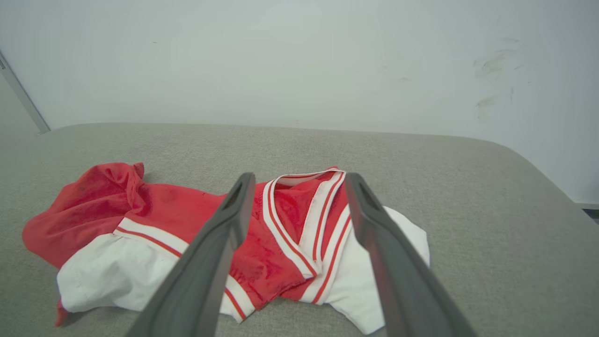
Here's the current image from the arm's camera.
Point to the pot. The camera can't see the pot from here.
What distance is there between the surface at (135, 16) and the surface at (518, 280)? About 34.7 inches.
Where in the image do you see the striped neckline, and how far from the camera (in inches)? (299, 220), 10.3 inches
